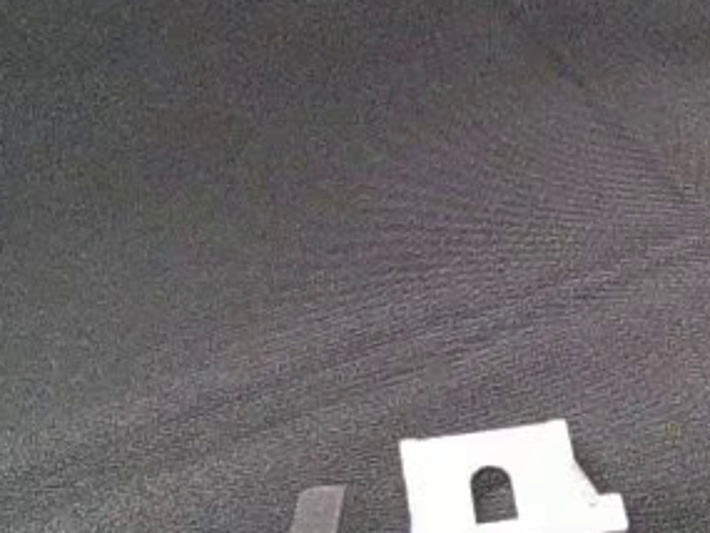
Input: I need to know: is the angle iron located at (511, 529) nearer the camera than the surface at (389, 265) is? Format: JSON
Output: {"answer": true}
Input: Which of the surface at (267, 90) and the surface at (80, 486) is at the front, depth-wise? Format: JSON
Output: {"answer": "surface at (80, 486)"}
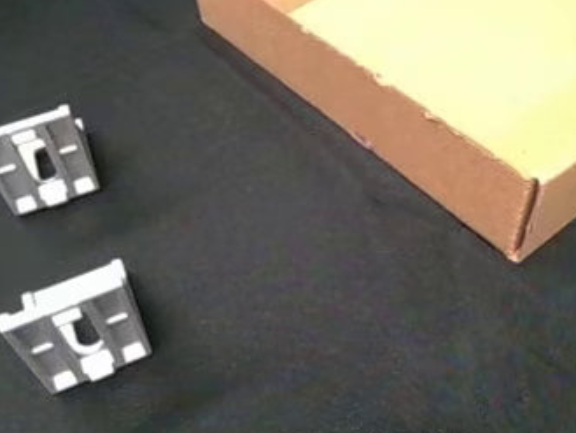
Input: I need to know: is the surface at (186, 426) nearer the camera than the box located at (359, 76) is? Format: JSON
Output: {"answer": true}
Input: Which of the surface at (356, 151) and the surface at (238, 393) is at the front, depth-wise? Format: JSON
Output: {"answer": "surface at (238, 393)"}
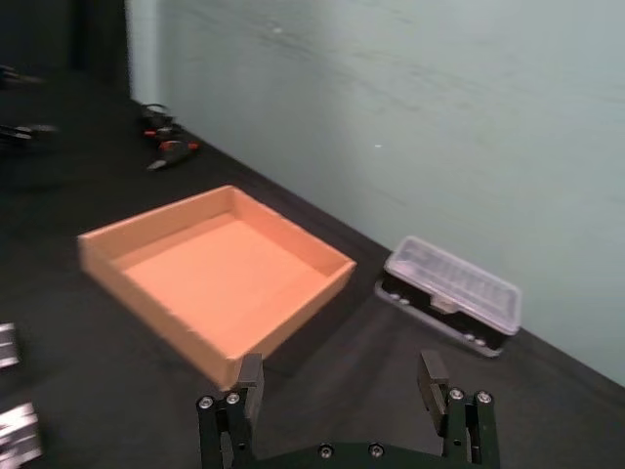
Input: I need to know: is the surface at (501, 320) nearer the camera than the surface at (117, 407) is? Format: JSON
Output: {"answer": false}
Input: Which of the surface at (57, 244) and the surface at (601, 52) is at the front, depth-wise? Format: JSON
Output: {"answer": "surface at (57, 244)"}
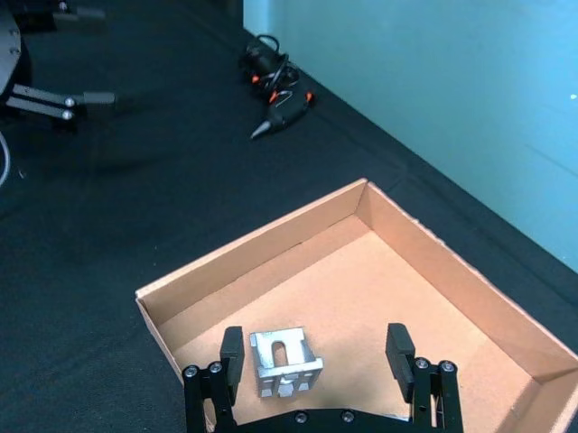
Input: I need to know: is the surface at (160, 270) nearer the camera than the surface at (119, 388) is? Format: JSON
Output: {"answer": false}
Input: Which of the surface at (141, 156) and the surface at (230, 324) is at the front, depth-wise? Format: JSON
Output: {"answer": "surface at (230, 324)"}
